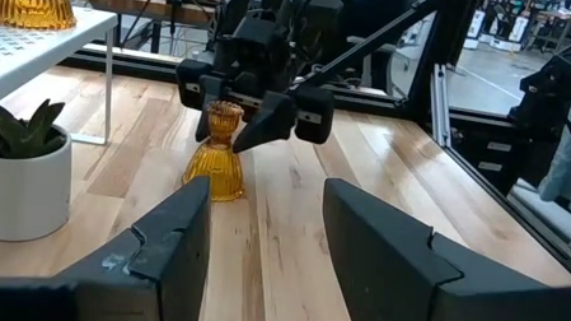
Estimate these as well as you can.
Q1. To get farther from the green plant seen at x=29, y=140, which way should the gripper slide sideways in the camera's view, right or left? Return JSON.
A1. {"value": "right"}

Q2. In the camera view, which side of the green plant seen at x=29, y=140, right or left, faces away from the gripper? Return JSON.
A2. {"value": "left"}

